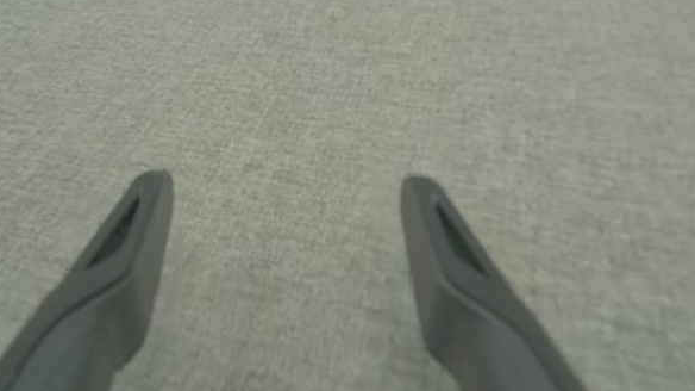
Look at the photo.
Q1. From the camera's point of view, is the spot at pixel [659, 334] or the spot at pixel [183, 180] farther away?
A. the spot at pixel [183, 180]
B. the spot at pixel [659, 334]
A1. A. the spot at pixel [183, 180]

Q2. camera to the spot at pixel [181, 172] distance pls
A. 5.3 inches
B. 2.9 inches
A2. A. 5.3 inches

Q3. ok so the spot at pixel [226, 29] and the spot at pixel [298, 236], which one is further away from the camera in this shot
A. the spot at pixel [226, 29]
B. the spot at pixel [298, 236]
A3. A. the spot at pixel [226, 29]

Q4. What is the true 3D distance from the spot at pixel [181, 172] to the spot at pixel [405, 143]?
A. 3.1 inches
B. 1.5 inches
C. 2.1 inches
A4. C. 2.1 inches

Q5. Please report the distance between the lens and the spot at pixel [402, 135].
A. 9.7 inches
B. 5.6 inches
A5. B. 5.6 inches

